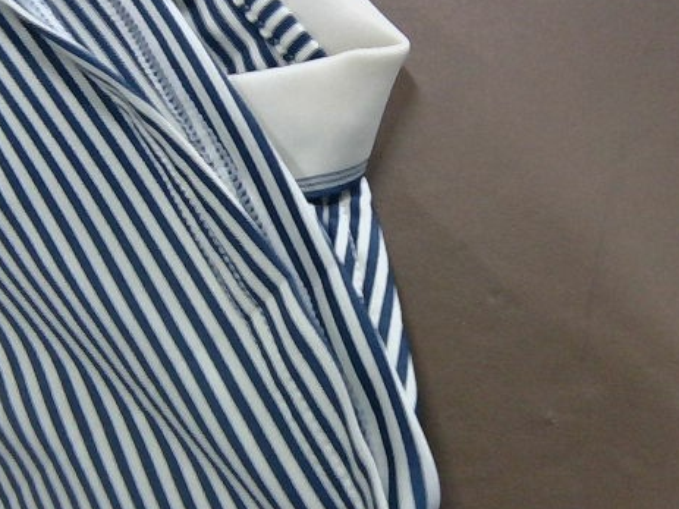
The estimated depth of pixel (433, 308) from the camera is 0.202 metres.
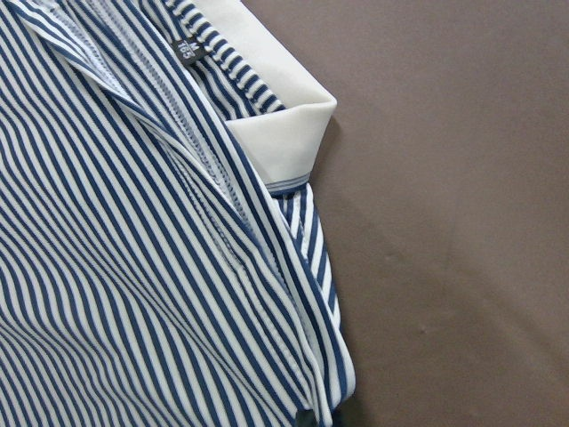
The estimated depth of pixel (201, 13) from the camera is 0.219 metres.
